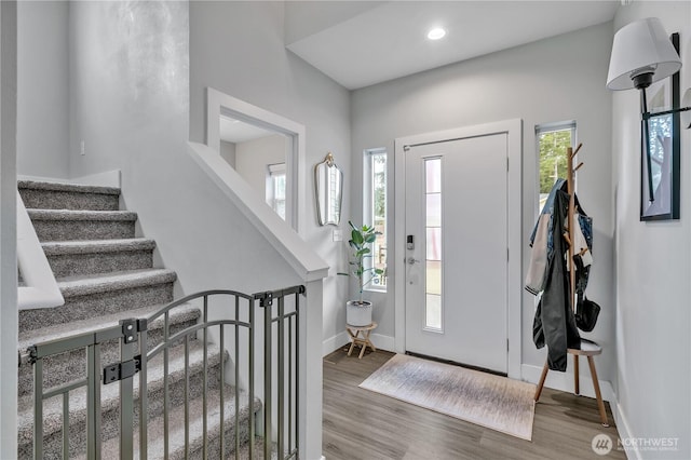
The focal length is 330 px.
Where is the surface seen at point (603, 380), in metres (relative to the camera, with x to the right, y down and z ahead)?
(1.87, 1.10, 2.39)

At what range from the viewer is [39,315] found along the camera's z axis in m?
1.54

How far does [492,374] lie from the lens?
279cm

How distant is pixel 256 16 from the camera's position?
2541 millimetres

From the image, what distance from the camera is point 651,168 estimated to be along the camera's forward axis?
4.59 ft

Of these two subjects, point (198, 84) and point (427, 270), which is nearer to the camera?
point (198, 84)

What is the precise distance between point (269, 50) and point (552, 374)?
3398 millimetres

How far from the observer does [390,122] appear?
11.0 feet

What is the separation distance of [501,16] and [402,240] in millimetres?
1933

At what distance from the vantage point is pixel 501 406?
2.28m

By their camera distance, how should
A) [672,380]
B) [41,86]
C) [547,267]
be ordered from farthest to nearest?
[41,86] → [547,267] → [672,380]

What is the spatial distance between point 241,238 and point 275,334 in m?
0.54

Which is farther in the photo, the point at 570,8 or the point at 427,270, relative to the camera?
the point at 427,270

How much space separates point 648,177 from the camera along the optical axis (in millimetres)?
1394

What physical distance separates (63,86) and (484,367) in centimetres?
463

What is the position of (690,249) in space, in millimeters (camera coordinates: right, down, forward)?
(1155, 67, 1103)

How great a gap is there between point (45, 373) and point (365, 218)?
2703 mm

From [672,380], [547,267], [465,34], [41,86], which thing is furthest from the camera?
[41,86]

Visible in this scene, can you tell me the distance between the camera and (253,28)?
99.3 inches

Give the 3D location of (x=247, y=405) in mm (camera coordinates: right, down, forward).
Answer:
(-501, 899, 1688)

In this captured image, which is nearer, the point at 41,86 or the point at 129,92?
the point at 129,92

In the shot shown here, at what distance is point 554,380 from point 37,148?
4.85 m

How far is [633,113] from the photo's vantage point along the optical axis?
1811 mm
